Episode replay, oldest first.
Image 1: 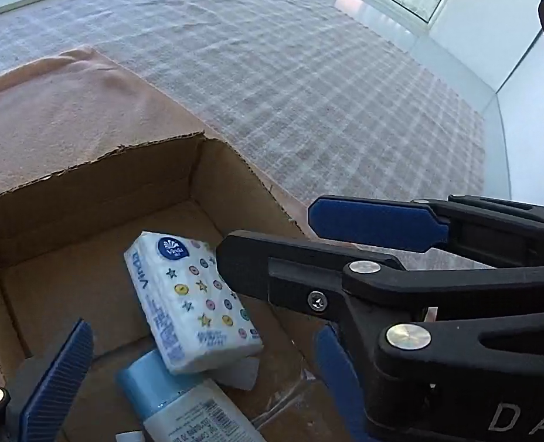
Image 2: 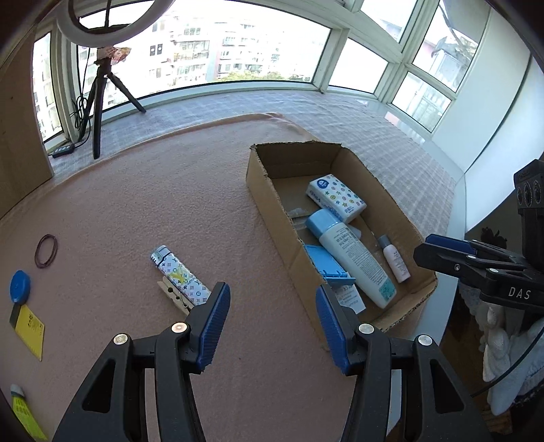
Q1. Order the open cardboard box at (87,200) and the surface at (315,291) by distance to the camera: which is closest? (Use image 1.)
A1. Of the open cardboard box at (87,200) and the surface at (315,291), the camera is closer to the surface at (315,291).

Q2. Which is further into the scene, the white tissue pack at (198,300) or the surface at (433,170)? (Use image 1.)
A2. When the white tissue pack at (198,300) and the surface at (433,170) are compared by camera distance, the farther is the surface at (433,170).

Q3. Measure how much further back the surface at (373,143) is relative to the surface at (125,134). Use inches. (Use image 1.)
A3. The range offset of the surface at (373,143) beyond the surface at (125,134) is 5.8 inches.

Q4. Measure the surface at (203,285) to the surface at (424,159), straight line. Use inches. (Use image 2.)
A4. The direct distance between the surface at (203,285) and the surface at (424,159) works out to 34.5 inches.

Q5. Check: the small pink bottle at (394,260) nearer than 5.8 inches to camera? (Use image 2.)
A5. No

